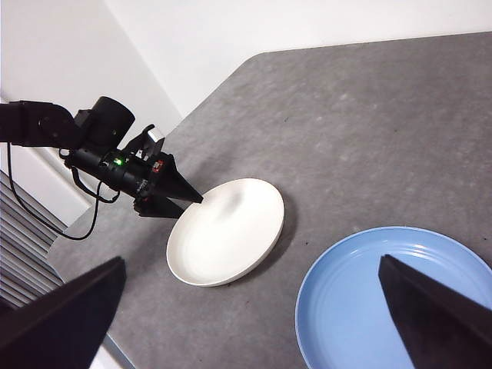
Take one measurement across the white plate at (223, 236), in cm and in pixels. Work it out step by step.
Physical size ≈ 19.6 cm
Opposite edges: (174, 274), (278, 192)
Apparent size = sqrt((278 - 174)^2 + (274 - 192)^2) = 132 px
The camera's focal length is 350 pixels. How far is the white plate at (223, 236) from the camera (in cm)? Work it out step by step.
Distance = focal length * physical size / apparent size = 350 * 19.6 / 132 = 52.0 cm
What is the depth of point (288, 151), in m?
0.636
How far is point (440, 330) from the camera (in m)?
0.088
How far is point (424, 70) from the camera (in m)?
0.636
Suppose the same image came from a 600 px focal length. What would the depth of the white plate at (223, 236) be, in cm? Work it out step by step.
Distance = focal length * physical size / apparent size = 600 * 19.6 / 132 = 89.1 cm
